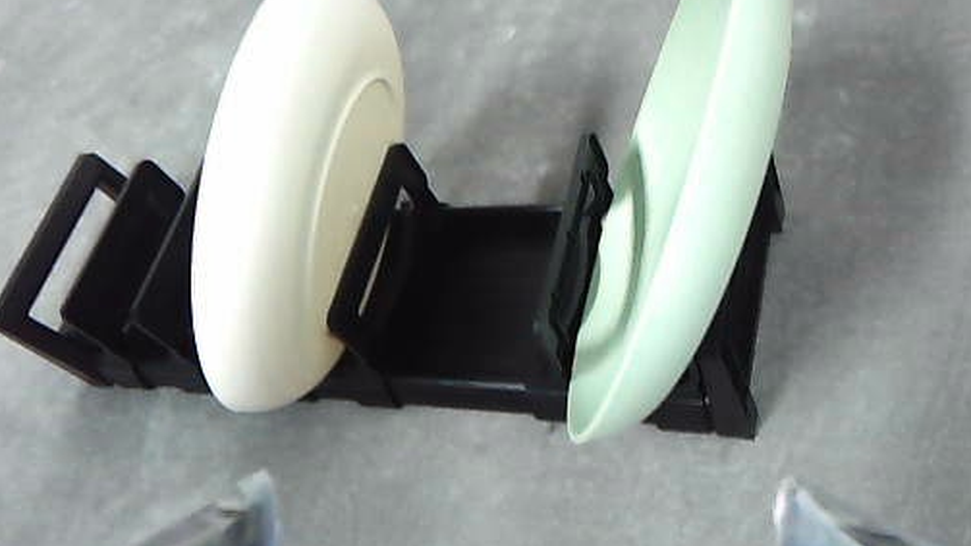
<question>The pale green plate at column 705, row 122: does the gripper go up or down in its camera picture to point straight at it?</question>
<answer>up</answer>
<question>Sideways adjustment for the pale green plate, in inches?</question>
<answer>right: 1.9 inches</answer>
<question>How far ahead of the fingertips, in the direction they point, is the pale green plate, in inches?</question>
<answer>approximately 4.9 inches</answer>
